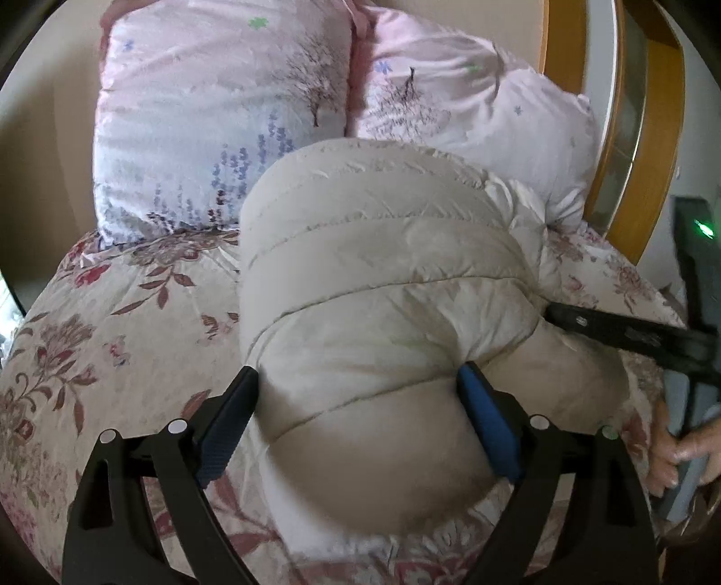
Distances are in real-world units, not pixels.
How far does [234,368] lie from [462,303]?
0.528 feet

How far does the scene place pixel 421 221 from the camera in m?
0.136

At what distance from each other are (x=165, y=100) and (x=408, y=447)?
397 millimetres

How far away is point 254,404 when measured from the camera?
10.0 cm

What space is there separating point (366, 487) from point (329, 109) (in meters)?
0.363

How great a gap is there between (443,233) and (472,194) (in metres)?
0.056

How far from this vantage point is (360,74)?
0.963 ft

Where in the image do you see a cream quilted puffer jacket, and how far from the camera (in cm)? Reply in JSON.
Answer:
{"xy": [383, 288], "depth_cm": 11.3}

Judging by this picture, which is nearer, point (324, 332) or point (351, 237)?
point (324, 332)

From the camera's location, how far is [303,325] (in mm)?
107

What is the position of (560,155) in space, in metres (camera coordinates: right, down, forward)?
(0.334, -0.226, 0.329)

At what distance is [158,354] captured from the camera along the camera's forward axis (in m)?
0.180

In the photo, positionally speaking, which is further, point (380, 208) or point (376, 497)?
point (380, 208)

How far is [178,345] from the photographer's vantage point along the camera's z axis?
0.191 metres

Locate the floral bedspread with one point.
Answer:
[113, 342]

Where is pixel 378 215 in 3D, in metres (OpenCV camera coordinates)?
(0.010, -0.038, 0.136)

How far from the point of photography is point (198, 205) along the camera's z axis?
0.288 meters

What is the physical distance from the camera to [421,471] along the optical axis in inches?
2.80

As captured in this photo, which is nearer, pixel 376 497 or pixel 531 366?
pixel 376 497
